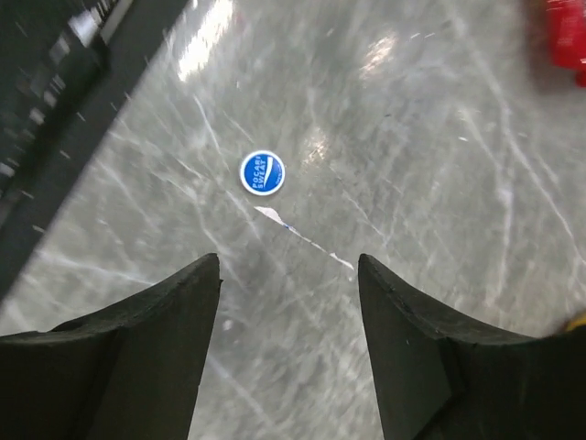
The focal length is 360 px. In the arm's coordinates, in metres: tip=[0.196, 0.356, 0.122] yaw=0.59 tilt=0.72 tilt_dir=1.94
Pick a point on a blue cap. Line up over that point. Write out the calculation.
Blue cap: at (263, 172)
Where the gripper would land: (265, 217)
Gap right in the picture ≈ -0.001 m
Gap up in the picture ≈ 0.032 m
Picture right, in the arm's axes = (cos(yaw), sin(yaw)) = (cos(0.59), sin(0.59)) = (0.831, 0.556)
Picture up, in the arm's axes = (-sin(yaw), cos(yaw)) = (-0.556, 0.831)
Move = gap right × picture right + gap up × picture up = -0.001 × (0.831, 0.556) + 0.032 × (-0.556, 0.831) = (-0.019, 0.026) m
New position = tip + move = (0.196, 0.356) + (-0.019, 0.026) = (0.177, 0.382) m
Length of the move = √((-0.019)² + 0.026²) = 0.032 m
Lined up to begin with (within 0.02 m)? 0.032 ≥ 0.02, so no
